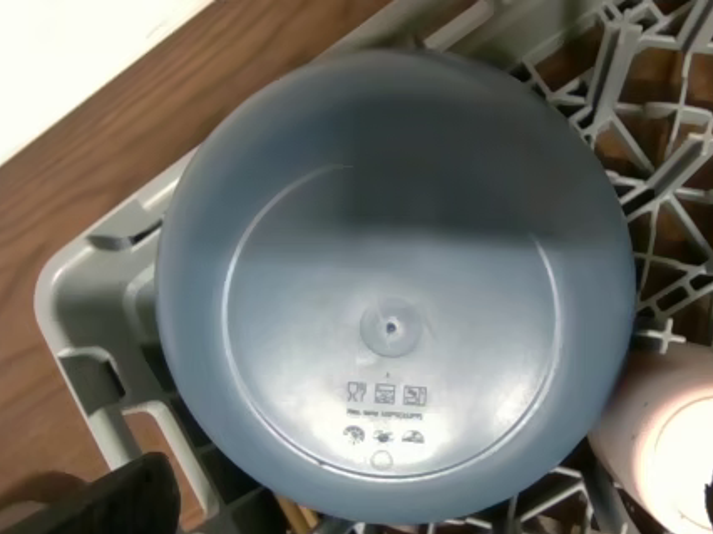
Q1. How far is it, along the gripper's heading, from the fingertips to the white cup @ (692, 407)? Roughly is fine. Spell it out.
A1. seventy-six millimetres

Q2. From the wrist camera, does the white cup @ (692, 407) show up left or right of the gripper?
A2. right

